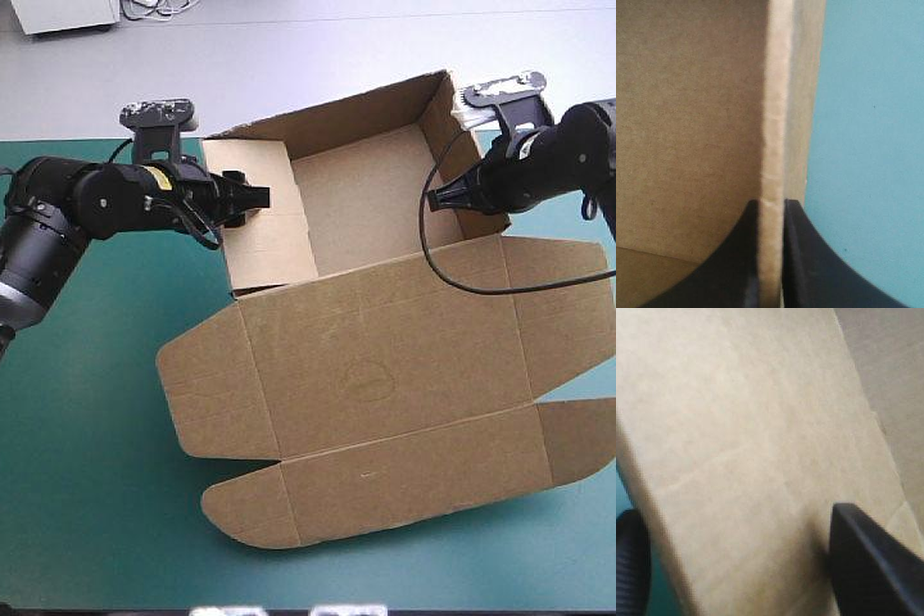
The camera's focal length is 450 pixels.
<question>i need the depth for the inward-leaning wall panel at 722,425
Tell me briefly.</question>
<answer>10.9 cm.</answer>
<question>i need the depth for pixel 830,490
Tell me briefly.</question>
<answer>14.3 cm.</answer>
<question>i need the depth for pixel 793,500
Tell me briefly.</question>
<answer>12.6 cm.</answer>
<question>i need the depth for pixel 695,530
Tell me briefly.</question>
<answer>9.7 cm.</answer>
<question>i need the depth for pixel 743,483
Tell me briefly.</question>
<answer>11.1 cm.</answer>
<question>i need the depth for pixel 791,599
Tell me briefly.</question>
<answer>11.8 cm.</answer>
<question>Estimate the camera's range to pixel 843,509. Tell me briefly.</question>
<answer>Approximately 11.5 cm.</answer>
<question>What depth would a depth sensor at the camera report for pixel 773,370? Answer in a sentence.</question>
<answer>The camera is 13.1 cm from pixel 773,370.</answer>
